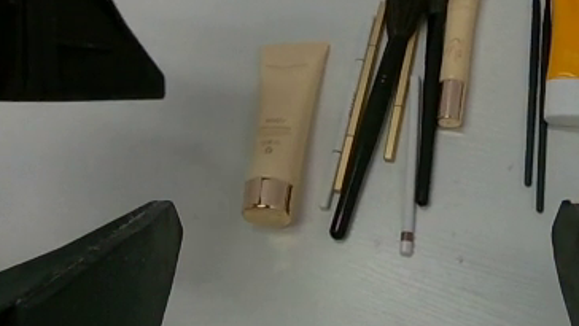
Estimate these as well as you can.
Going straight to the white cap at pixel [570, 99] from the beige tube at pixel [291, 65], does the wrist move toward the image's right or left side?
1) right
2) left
1

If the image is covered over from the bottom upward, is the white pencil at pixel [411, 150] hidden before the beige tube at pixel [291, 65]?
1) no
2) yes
2

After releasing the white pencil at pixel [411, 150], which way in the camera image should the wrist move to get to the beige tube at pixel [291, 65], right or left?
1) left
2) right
1

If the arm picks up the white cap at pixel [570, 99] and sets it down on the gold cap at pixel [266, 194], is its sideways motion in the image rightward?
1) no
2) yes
1

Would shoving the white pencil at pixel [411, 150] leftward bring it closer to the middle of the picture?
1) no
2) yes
2

